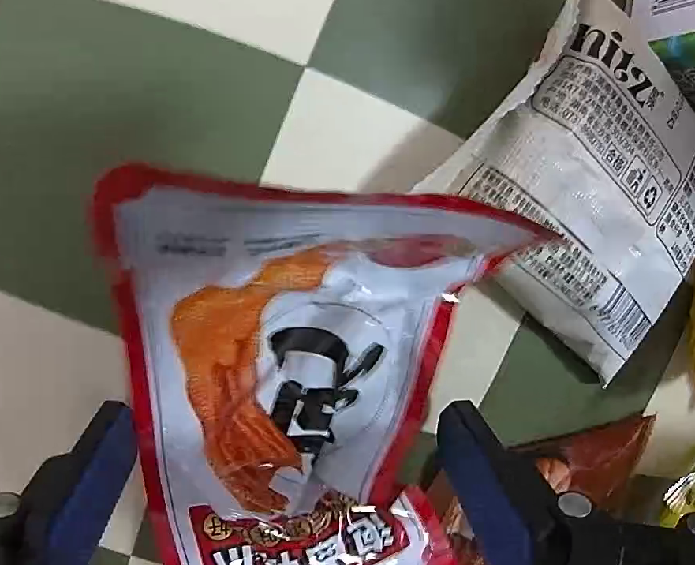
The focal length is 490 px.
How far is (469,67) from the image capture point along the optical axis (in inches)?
3.52

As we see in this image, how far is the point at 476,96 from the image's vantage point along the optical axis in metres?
0.09

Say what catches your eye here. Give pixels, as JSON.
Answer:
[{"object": "red-and-white snack pouch", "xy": [282, 370]}]

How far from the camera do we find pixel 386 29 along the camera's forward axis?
83 millimetres

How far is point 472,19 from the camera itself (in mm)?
87

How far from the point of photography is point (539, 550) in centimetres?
6.5

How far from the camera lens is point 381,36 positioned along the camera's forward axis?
83 millimetres

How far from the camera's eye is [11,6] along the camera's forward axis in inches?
2.46
